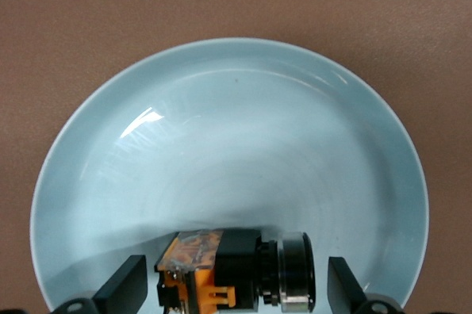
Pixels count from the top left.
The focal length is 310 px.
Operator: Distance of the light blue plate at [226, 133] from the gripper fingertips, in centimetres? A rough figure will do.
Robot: 8 centimetres
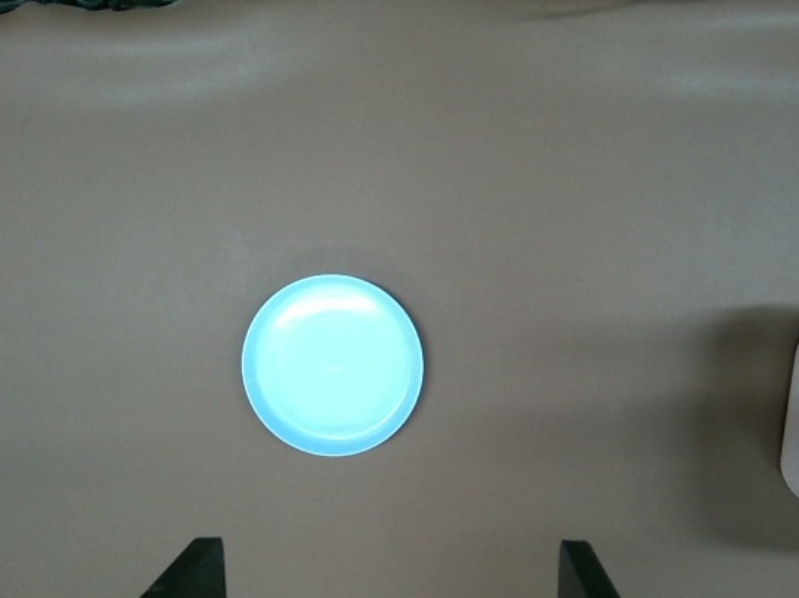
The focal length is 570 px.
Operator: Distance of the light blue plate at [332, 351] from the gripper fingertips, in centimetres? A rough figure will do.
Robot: 44 centimetres
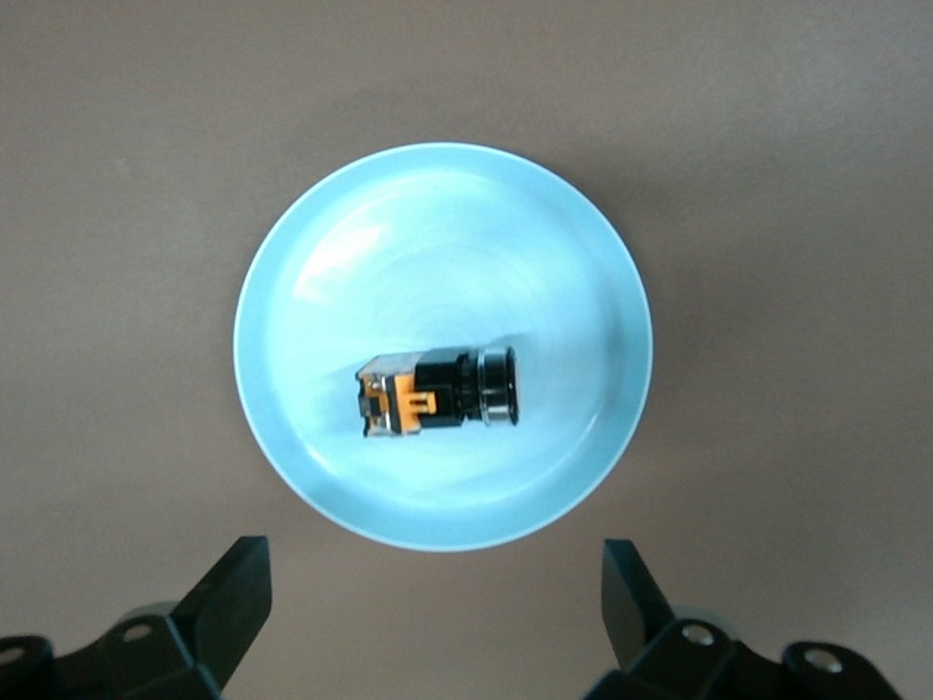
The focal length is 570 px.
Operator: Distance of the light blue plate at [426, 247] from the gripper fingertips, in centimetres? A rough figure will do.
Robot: 14 centimetres
